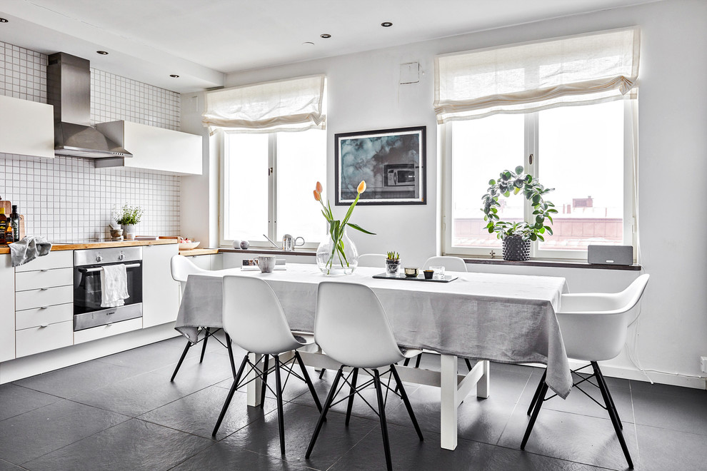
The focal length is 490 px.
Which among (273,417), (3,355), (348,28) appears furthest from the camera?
(348,28)

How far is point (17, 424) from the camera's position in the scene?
9.00 ft

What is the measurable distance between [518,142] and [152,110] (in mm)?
3824

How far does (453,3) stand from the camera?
11.8ft

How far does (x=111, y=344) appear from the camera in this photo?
13.9ft

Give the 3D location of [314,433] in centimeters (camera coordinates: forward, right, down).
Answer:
(238, -19, 97)

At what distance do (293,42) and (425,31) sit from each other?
119 centimetres

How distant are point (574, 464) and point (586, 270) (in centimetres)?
178

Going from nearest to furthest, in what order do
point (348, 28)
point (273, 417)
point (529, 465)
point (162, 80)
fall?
point (529, 465), point (273, 417), point (348, 28), point (162, 80)

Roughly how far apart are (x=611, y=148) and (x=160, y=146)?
4081mm

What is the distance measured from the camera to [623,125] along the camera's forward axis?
3.72 metres

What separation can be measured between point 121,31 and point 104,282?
2.13 m

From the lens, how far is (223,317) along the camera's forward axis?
8.57 ft

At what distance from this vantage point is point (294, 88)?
4.90 metres

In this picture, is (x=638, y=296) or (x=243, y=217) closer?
(x=638, y=296)

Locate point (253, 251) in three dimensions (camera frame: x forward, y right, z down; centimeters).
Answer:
(516, -107, 17)

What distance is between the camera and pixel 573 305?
9.66 feet

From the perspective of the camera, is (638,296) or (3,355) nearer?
(638,296)

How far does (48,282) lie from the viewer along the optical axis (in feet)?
12.0

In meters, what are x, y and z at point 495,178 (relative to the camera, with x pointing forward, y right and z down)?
(4.18, 1.22, -0.49)

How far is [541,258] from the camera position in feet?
13.2

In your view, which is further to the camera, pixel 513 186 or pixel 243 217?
pixel 243 217

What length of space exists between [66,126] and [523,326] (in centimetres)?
393
